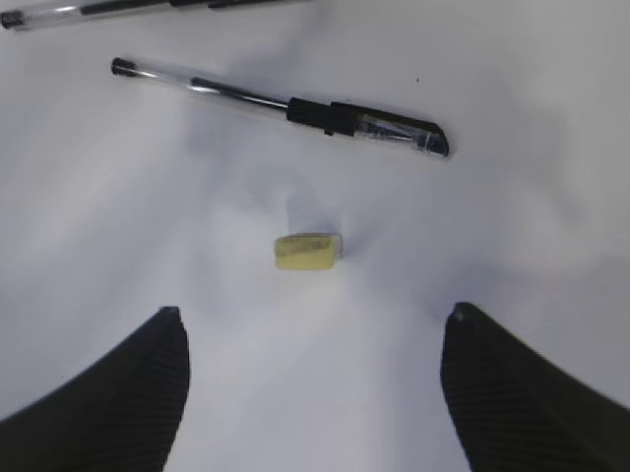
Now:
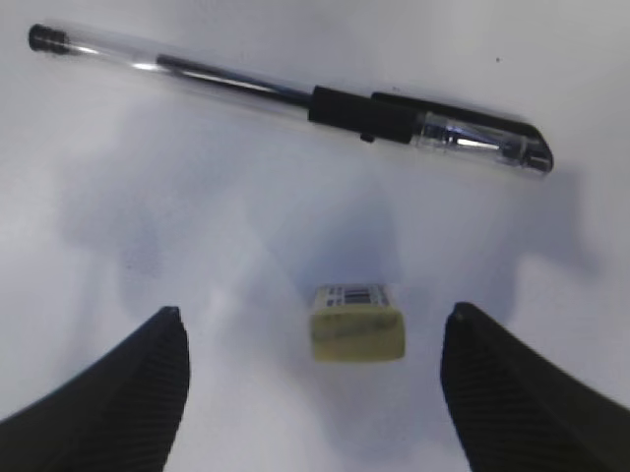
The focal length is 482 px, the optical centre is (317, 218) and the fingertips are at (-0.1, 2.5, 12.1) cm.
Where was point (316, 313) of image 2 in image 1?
[279, 237]
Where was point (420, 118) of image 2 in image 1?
[359, 118]
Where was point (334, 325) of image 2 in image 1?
[289, 245]
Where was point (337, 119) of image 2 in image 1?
[304, 119]
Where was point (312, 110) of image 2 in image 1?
[288, 113]
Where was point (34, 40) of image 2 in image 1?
[115, 68]
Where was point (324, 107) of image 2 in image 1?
[296, 111]
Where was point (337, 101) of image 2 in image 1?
[305, 108]
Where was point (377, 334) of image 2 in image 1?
[316, 252]
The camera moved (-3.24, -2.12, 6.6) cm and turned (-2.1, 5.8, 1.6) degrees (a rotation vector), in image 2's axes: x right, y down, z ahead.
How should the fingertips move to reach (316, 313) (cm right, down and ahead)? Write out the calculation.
In image 1: (279, 237)
Lens distortion: small
Corrected for the turn = (279, 237) rotated by (2.1, -5.8, -1.6) degrees = (230, 221)
Shift in y = 221 - 313 = -92 px
Pixels from centre = 221 - 218 = 3 px
Depth = (focal length · move down - pixels from centre · move ahead) / shift = (482 · (-2.12) - 3 · 6.6) / (-92) = (-1021.84 - 19.8) / (-92) = -1041.64 / (-92) = 11.3 cm
Right of the camera = (x - centre x) · depth / focal length = (316 - 317) · 11.3 / 482 = 0.0 cm
Down from the camera = (y - centre y) · depth / focal length = (313 - 218) · 11.3 / 482 = 2.2 cm
Offset = (right, down, depth) - fingertips = (0.0, 2.2, 11.3) - (-0.1, 2.5, 12.1) = (0.1, -0.3, -0.8) cm
Between the fingers? yes
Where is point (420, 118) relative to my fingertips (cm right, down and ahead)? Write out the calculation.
In image 1: (359, 118)
Lens distortion: small
Corrected for the turn = (359, 118) rotated by (2.1, -5.8, -1.6) degrees = (307, 99)
Shift in x = 307 - 420 = -113 px
Pixels from centre = 307 - 317 = -10 px
Depth = (focal length · move right - pixels from centre · move ahead) / shift = (482 · (-3.24) - (-10) · 6.6) / (-113) = (-1561.68 - (-66)) / (-113) = -1495.68 / (-113) = 13.2 cm
Right of the camera = (x - centre x) · depth / focal length = (420 - 317) · 13.2 / 482 = 2.8 cm
Down from the camera = (y - centre y) · depth / focal length = (118 - 218) · 13.2 / 482 = -2.7 cm
Offset = (right, down, depth) - fingertips = (2.8, -2.7, 13.2) - (-0.1, 2.5, 12.1) = (2.9, -5.2, 1.1) cm
Between the fingers? no
